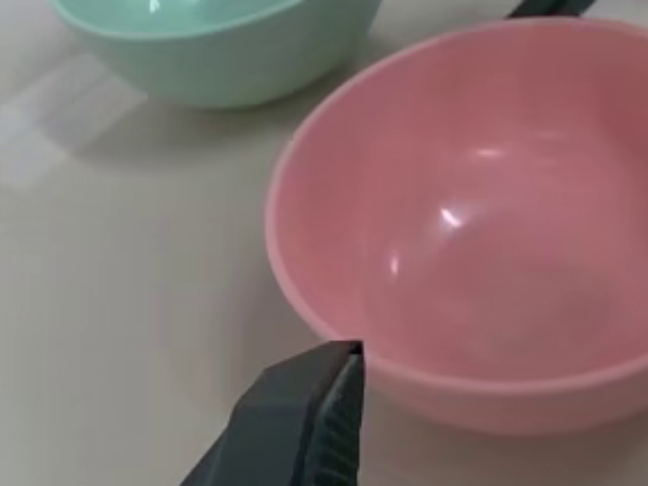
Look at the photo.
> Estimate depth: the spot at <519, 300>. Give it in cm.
Close to 26.5 centimeters.
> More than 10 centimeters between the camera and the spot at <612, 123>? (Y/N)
Y.
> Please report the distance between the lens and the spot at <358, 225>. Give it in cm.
The spot at <358, 225> sits about 27.9 centimeters away.
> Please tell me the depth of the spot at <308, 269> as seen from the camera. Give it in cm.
25.2 centimeters or so.
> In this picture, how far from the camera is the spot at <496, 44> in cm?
About 28.2 centimeters from the camera.
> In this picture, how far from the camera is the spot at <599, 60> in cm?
The camera is 27.3 centimeters from the spot at <599, 60>.
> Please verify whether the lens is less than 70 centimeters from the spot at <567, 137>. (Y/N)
Y.
